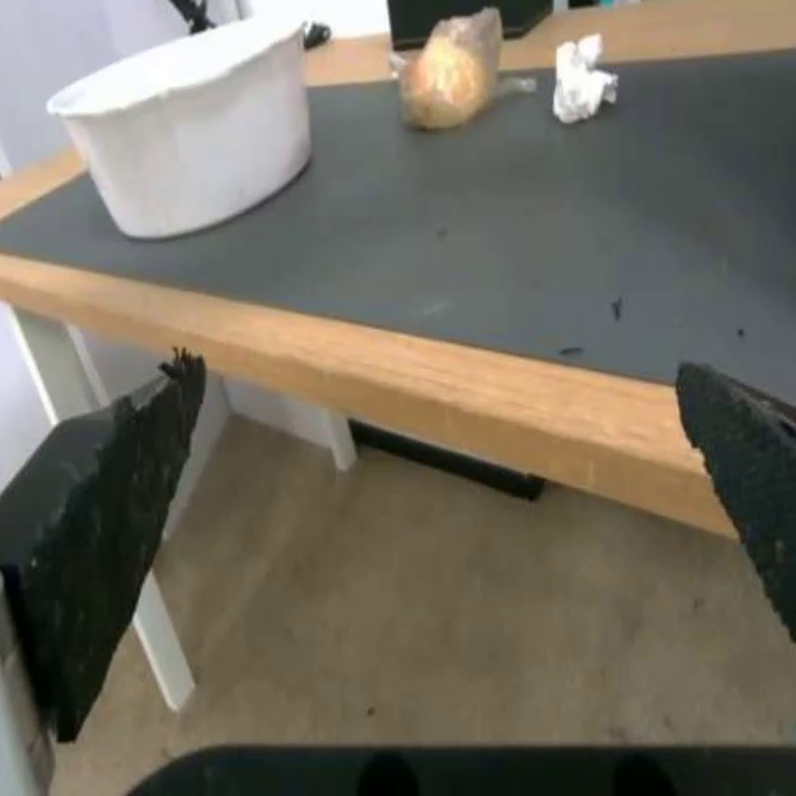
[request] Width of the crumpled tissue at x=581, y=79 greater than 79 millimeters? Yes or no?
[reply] no
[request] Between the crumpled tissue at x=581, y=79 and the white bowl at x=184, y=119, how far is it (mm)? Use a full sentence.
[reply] distance from the white bowl at x=184, y=119 to the crumpled tissue at x=581, y=79 is roughly 316 millimeters
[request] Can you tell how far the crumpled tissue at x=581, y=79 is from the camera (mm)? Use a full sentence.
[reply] By my estimate, the crumpled tissue at x=581, y=79 is 465 millimeters from the camera.
